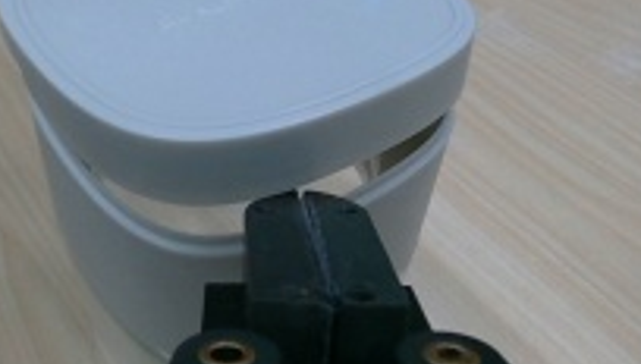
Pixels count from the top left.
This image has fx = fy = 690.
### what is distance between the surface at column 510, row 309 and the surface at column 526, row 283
about 1.3 centimeters

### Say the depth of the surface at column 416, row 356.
about 7.2 centimeters

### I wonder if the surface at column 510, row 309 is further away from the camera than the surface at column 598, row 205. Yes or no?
no

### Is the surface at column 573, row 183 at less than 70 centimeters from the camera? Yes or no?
yes

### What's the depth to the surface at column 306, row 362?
about 7.8 centimeters

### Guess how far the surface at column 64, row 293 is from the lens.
about 21.1 centimeters

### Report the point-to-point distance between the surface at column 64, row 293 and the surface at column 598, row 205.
about 19.4 centimeters

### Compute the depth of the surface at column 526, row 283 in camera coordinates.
about 23.6 centimeters

